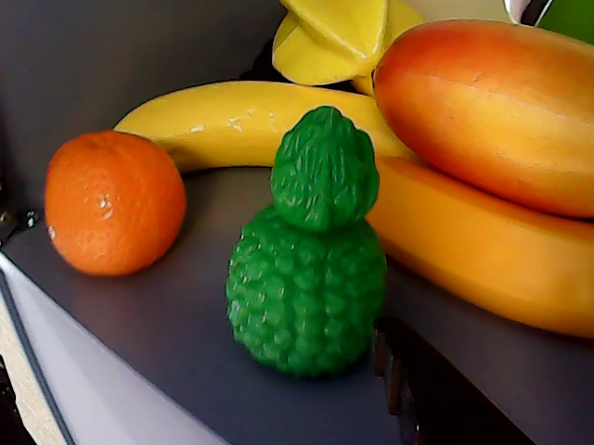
The point at <19, 214> vs the point at <157, 336>: how much deeper into the scene is the first? Round it.
8 cm.
I want to know how far the point at <499, 381> is from the camera. Round it.
16 cm.
What depth would a depth sensor at the camera report for the point at <20, 171>? Round it.
27 cm.
What's the 3D distance the point at <417, 168> to the point at <19, 214>? Round it.
18 cm.
Say the depth of the point at <505, 123>. Round it.
17 cm.
